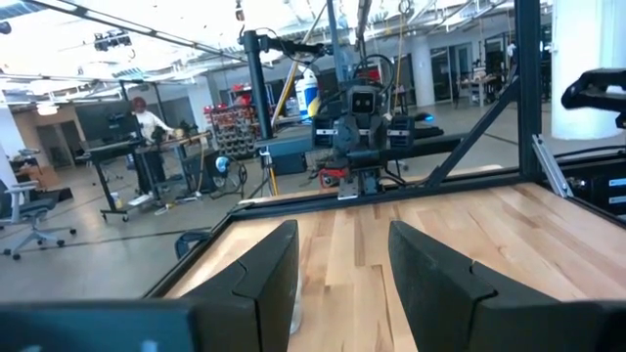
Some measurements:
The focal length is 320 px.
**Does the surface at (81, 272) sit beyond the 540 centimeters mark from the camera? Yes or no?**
No

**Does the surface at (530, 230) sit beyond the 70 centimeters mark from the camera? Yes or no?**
No

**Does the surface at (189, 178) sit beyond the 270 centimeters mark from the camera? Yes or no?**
Yes

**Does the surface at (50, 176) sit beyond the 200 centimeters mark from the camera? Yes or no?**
Yes

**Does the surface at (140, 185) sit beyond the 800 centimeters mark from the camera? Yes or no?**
No

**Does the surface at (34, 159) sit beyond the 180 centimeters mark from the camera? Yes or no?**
Yes

